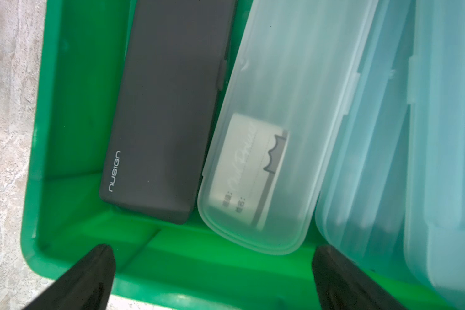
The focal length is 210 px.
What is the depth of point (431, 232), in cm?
10.7
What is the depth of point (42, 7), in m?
0.197
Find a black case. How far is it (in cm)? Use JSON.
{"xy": [176, 64], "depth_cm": 14.4}
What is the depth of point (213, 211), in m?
0.143
